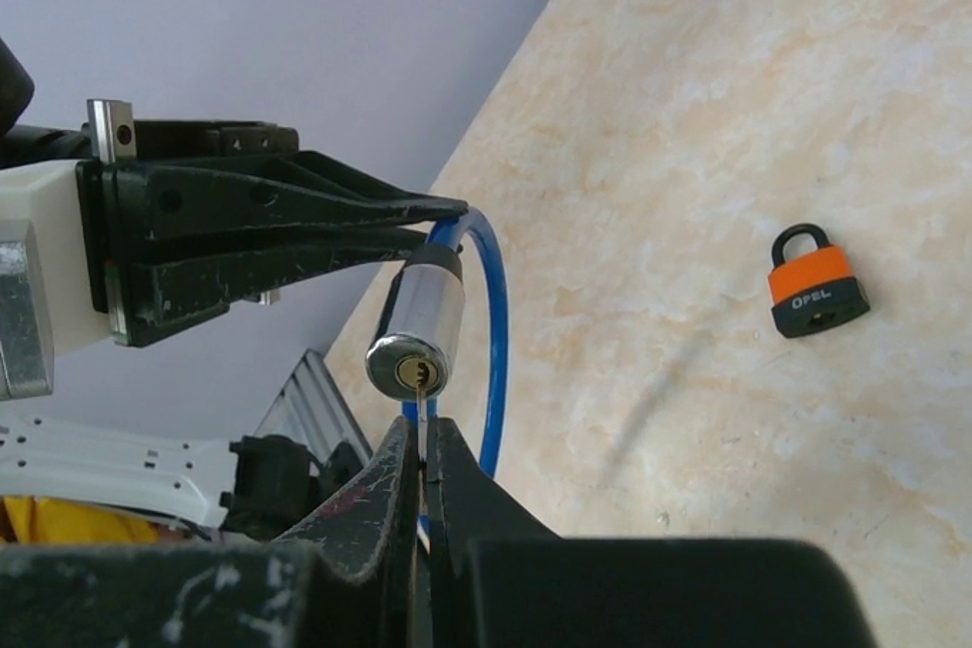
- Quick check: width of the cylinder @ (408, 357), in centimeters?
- Maybe 2.4 cm.
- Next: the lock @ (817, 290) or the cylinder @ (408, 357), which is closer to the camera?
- The cylinder is the nearer one.
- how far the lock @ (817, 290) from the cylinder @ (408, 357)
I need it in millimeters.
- It comes to 278 mm.
